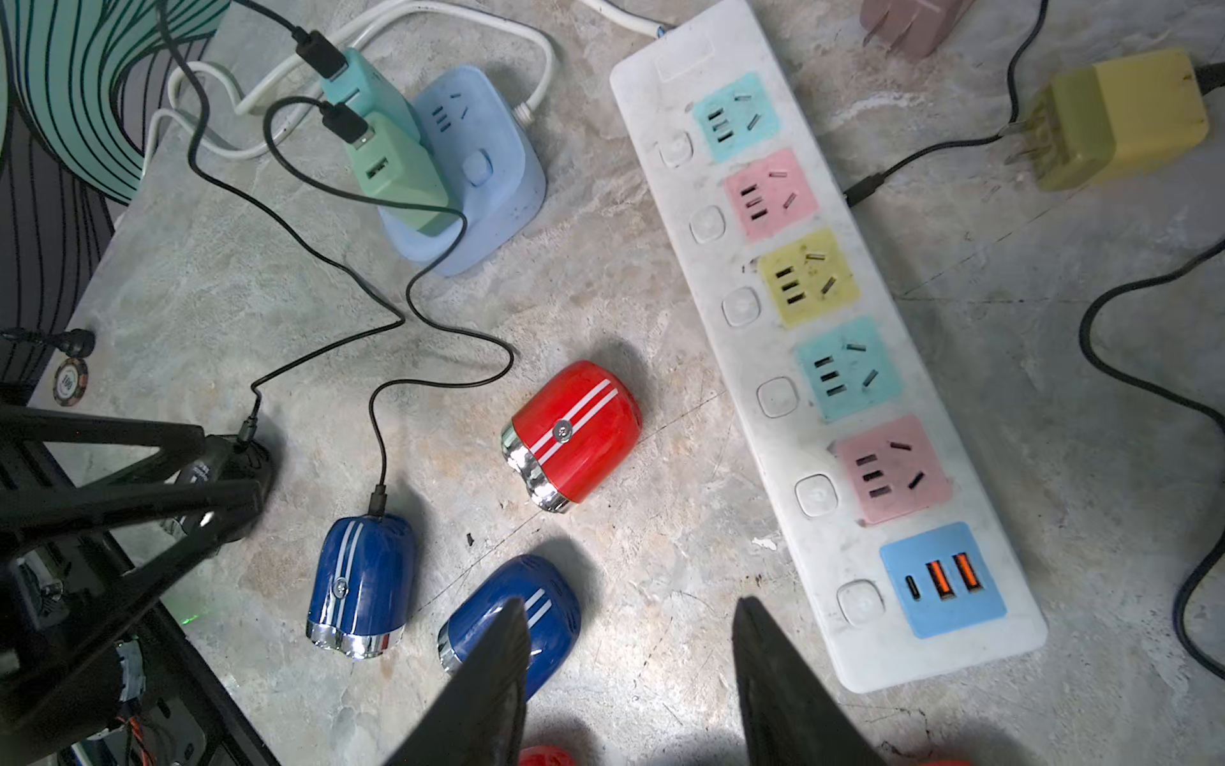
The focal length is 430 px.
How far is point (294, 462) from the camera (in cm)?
29.9
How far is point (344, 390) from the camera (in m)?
0.29
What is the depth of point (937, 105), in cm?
21.8
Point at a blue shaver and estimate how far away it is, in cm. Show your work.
Position in the image: (367, 556)
Edges: (316, 575), (410, 594)
Apparent size = sqrt((410 - 316)^2 + (594 - 575)^2) = 96 px
True size: about 5.2 cm
Depth = focal length * true size / apparent size = 430 * 5.2 / 96 = 23.3 cm
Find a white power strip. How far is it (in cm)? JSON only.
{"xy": [912, 578], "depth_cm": 17.3}
